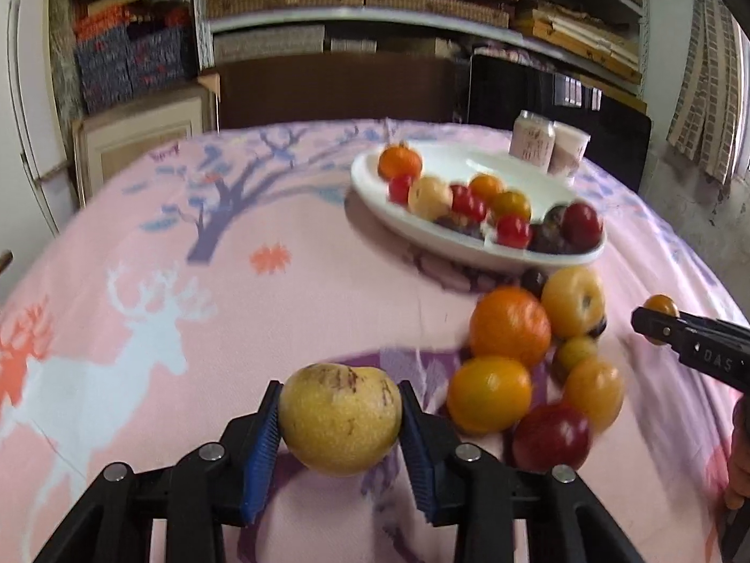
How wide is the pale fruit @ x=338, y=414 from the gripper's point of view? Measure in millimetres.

39 mm wide.

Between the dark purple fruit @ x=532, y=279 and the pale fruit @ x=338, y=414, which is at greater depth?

Looks like the dark purple fruit.

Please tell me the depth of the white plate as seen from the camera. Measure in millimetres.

362 mm from the camera.

